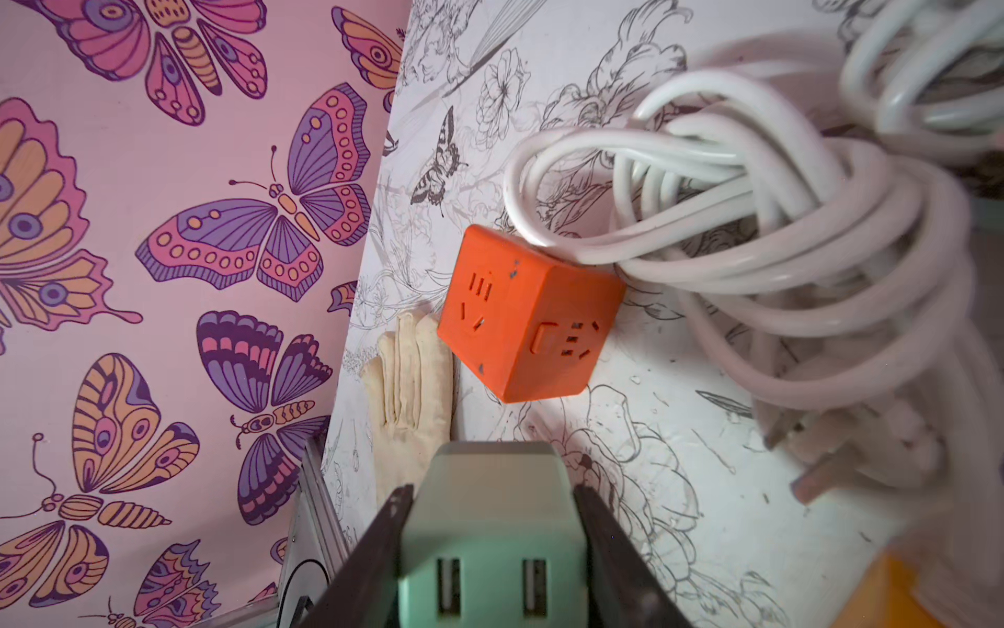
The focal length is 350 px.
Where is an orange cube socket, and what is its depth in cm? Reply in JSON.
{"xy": [521, 314], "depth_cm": 14.1}
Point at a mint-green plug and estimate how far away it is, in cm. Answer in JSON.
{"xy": [492, 490], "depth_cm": 8.3}
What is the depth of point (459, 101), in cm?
29.9
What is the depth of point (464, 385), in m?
0.26
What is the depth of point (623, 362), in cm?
17.1
